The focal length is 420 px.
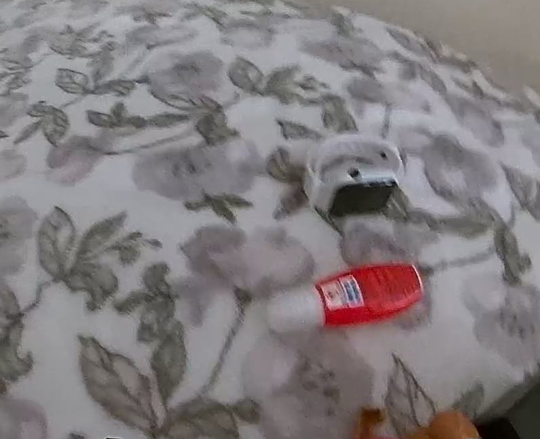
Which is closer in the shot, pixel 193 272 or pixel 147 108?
pixel 193 272

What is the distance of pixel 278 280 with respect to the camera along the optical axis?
212 mm

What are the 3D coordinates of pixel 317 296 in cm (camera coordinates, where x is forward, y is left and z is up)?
(18.8, -2.2, -3.5)

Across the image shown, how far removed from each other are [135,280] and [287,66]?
217 mm

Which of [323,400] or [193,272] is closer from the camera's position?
[323,400]

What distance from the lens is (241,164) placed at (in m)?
0.250

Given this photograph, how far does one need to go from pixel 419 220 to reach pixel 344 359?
102mm

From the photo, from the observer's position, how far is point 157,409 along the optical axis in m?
0.169

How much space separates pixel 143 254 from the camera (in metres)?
0.216

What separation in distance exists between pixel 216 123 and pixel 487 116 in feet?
0.735

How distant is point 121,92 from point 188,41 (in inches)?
3.44

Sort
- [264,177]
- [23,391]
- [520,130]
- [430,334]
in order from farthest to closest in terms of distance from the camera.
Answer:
[520,130]
[264,177]
[430,334]
[23,391]

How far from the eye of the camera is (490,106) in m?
0.331

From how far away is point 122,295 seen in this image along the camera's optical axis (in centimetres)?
20.1

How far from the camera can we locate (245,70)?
32.5 cm

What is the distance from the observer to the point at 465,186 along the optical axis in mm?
257

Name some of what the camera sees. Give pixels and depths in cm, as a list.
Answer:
- red bottle (354, 298): 18.7 cm
- white smartwatch (356, 177): 21.8 cm

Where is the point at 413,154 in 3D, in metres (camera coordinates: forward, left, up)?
(0.267, -0.094, 0.047)
